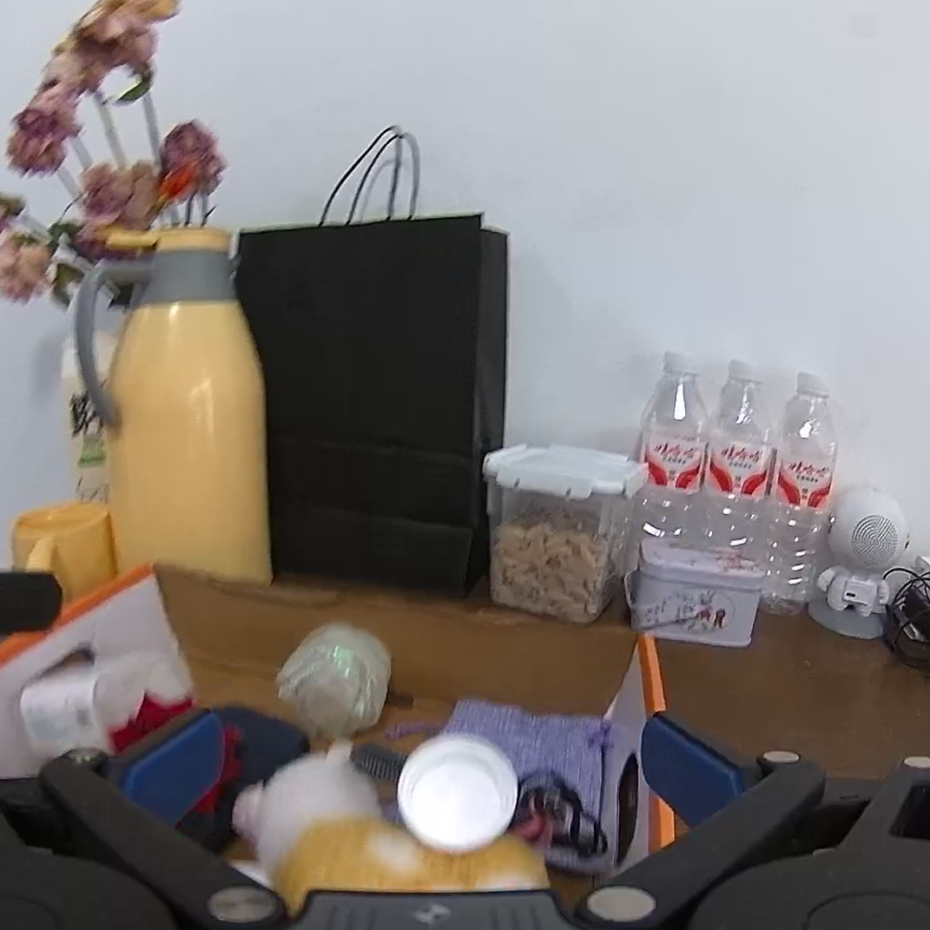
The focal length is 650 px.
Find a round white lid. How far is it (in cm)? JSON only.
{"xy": [459, 788], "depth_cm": 21.4}
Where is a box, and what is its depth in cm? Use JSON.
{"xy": [686, 596], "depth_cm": 48.2}
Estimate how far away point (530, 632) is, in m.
0.360
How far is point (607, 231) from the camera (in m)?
0.530
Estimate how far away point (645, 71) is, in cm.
45.8
